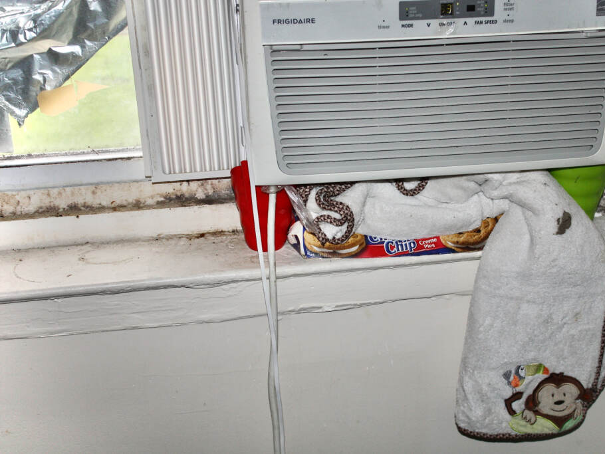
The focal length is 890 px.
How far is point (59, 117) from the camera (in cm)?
119.7
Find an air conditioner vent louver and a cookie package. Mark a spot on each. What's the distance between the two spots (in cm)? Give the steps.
Air conditioner vent louver: at (440, 102), depth ~ 102.9 cm
Cookie package: at (390, 244), depth ~ 115.8 cm
Difference in the image plane ~ 17.6 cm
Depth difference = 115.8 - 102.9 = 12.9 cm
Total distance = sqrt(difference in the image plane**2 + depth difference**2) = sqrt(17.6**2 + 12.9**2) = 21.8 cm
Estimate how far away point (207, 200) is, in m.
1.260
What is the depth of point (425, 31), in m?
0.993
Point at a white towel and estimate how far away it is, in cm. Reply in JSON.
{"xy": [511, 291], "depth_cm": 111.4}
